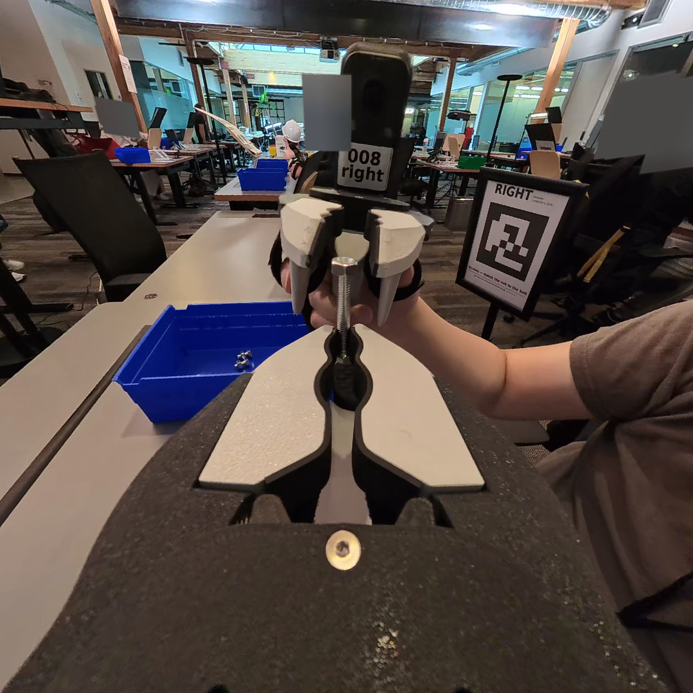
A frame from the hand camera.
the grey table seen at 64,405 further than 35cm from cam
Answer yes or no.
Yes.

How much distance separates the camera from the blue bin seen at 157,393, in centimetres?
40.9cm.

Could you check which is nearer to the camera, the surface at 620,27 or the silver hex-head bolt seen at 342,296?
The silver hex-head bolt seen at 342,296.

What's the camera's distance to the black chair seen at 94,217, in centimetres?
114.2cm.

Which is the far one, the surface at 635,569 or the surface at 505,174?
The surface at 505,174.

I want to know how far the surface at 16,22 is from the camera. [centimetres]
458.4cm.

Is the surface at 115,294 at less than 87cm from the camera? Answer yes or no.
No.

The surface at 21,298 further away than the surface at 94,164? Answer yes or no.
Yes.

